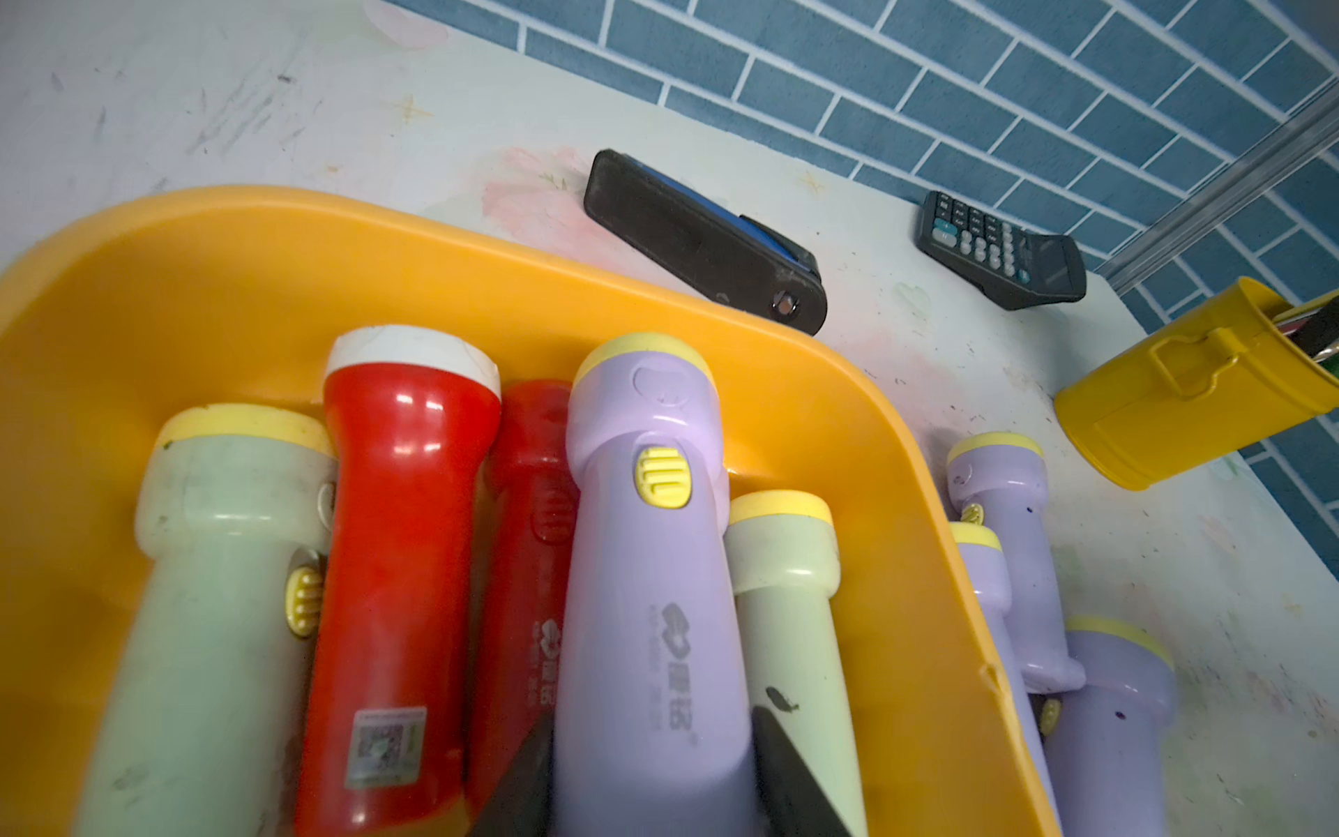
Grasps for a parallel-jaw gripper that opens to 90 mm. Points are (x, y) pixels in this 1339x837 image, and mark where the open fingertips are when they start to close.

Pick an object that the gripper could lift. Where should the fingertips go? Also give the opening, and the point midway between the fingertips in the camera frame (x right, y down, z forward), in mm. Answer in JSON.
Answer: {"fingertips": [[241, 427], [558, 383]], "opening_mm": 85, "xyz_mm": [-70, -13, 141]}

